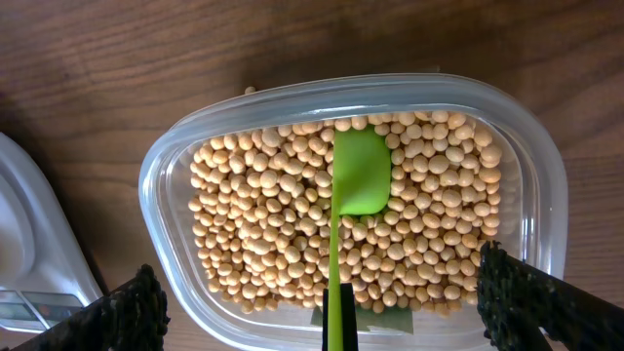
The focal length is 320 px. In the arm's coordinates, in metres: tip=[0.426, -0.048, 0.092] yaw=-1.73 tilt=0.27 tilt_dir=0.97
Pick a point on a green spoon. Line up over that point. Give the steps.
Green spoon: pixel (361, 190)
Going straight down, the gripper lands at: (337, 217)
Gap right in the image: about 0.011 m
Gap up in the image: about 0.015 m
Image right, in the arm's axes = (cos(yaw), sin(yaw)) = (cos(-1.73), sin(-1.73)) = (-0.159, -0.987)
Image up, in the arm's axes = (-sin(yaw), cos(yaw)) = (0.987, -0.159)
Move = gap right * image right + gap up * image up = 0.011 * (-0.159, -0.987) + 0.015 * (0.987, -0.159) = (0.013, -0.013) m
New position = tip + move = (0.426, -0.048) + (0.013, -0.013) = (0.439, -0.061) m
Length of the move = sqrt(0.013^2 + (-0.013)^2) = 0.018 m
Already lined up (within 0.02 m)? 0.018 < 0.02, so yes
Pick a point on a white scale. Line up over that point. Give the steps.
White scale: pixel (49, 286)
Going straight down, the gripper lands at: (337, 217)
Gap right in the image: about -0.252 m
Gap up in the image: about -0.114 m
Image right, in the arm's axes = (cos(yaw), sin(yaw)) = (cos(-1.73), sin(-1.73)) = (-0.159, -0.987)
Image up, in the arm's axes = (-sin(yaw), cos(yaw)) = (0.987, -0.159)
Move = gap right * image right + gap up * image up = -0.252 * (-0.159, -0.987) + (-0.114) * (0.987, -0.159) = (-0.072, 0.267) m
New position = tip + move = (0.426, -0.048) + (-0.072, 0.267) = (0.354, 0.219) m
Length of the move = sqrt((-0.072)^2 + 0.267^2) = 0.277 m
Already lined up (within 0.02 m)? 0.277 >= 0.02, so no
